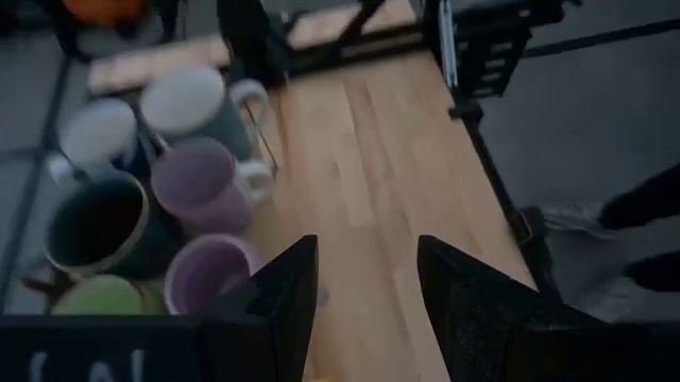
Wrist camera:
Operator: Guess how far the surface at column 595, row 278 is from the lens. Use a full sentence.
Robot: By my estimate, the surface at column 595, row 278 is 4.1 feet from the camera.
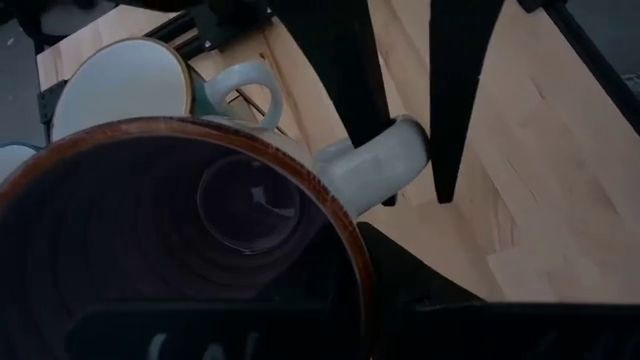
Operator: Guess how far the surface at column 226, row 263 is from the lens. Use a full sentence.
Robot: By my estimate, the surface at column 226, row 263 is 0.5 feet from the camera.
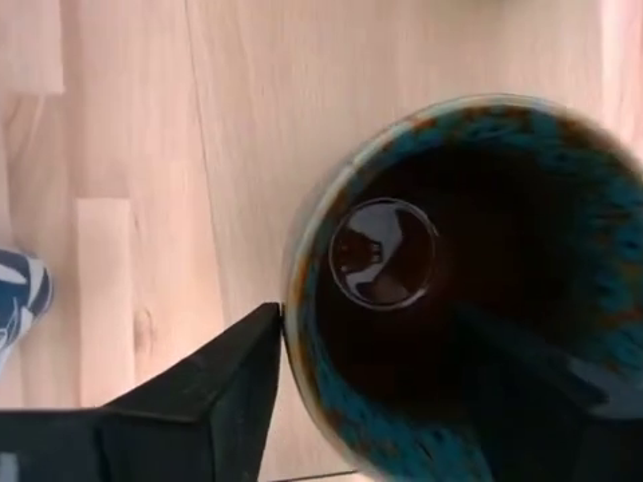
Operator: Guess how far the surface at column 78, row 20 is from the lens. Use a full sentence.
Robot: By my estimate, the surface at column 78, row 20 is 1.1 feet from the camera.
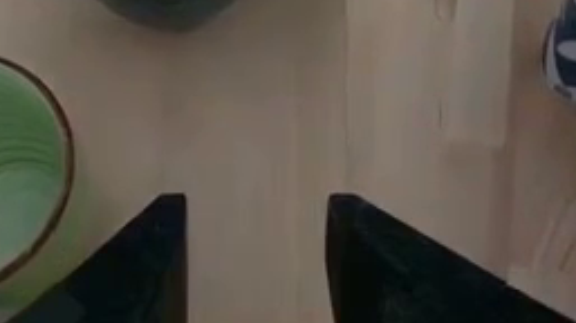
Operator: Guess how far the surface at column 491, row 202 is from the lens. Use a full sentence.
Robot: By my estimate, the surface at column 491, row 202 is 1.7 feet from the camera.
